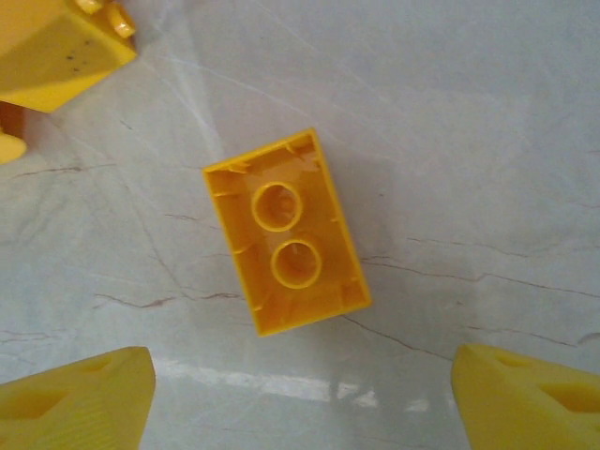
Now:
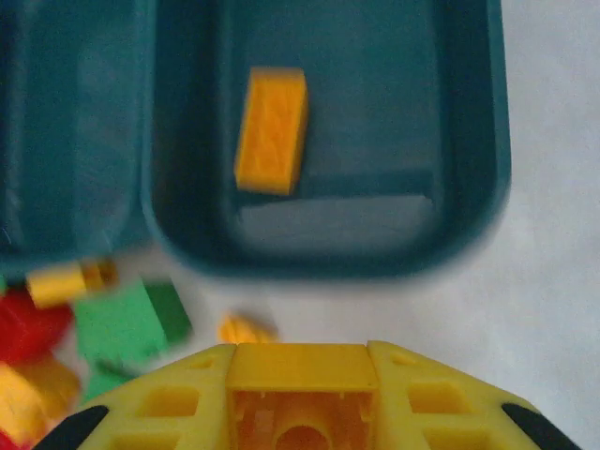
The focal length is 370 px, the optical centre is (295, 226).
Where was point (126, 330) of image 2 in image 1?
out of view
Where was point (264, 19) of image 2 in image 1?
out of view
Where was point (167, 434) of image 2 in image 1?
on the gripper
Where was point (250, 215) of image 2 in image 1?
out of view
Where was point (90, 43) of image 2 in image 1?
out of view
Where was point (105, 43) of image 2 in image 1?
out of view
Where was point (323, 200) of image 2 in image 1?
out of view
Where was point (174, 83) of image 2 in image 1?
out of view
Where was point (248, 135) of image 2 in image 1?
out of view
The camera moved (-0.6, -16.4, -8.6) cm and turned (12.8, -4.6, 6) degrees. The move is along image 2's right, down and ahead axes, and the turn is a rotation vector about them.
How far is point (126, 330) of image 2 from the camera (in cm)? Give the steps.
Same point in image 1: out of view, so can't triangulate
Estimated depth ≈ 20.7 cm
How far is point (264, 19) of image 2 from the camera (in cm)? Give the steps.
Same point in image 1: out of view, so can't triangulate
Estimated depth ≈ 24.2 cm
